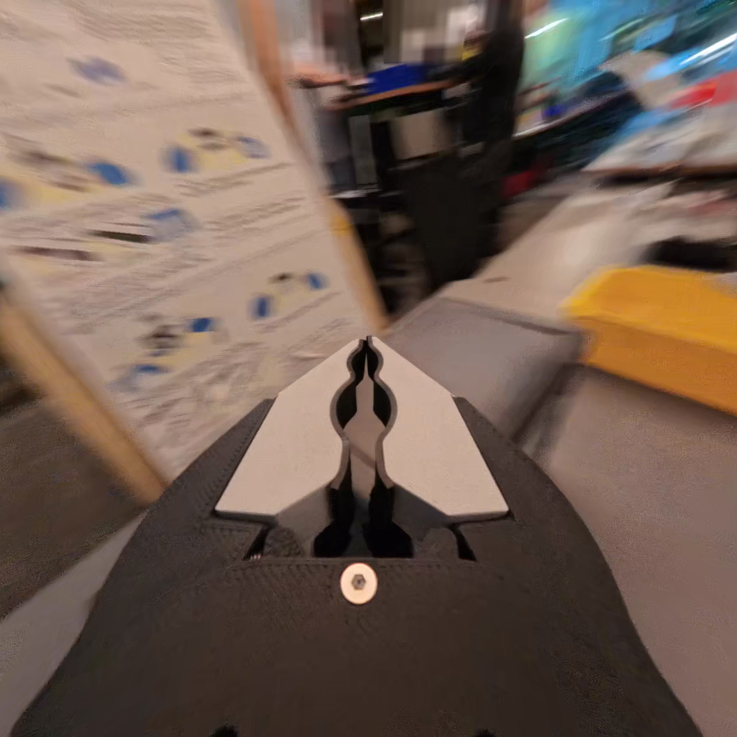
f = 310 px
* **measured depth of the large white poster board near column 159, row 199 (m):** 0.278
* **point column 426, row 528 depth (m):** 0.067
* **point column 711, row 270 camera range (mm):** 777
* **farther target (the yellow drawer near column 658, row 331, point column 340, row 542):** yellow drawer near column 658, row 331
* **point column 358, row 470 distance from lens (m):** 0.203
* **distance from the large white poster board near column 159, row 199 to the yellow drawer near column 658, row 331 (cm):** 63.2
